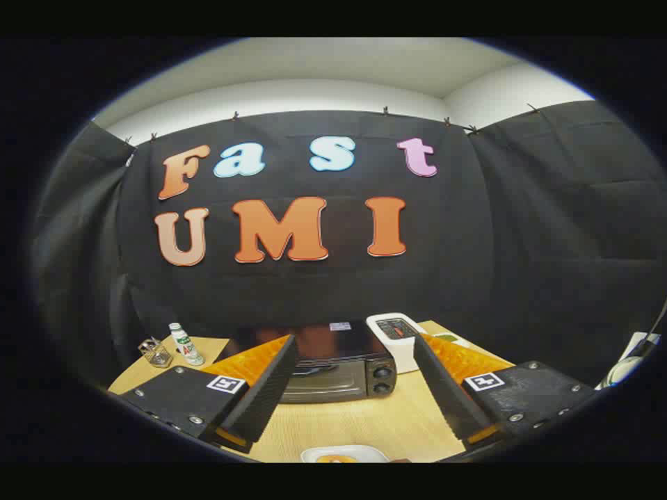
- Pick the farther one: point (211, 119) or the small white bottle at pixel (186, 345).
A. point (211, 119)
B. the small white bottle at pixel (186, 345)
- A
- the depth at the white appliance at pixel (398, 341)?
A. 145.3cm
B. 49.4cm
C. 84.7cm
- B
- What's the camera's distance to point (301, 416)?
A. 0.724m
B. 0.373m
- B
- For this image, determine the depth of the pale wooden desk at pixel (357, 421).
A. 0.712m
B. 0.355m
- B
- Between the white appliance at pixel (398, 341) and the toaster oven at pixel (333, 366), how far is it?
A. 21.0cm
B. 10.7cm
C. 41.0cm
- A
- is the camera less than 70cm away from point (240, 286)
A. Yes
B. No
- B
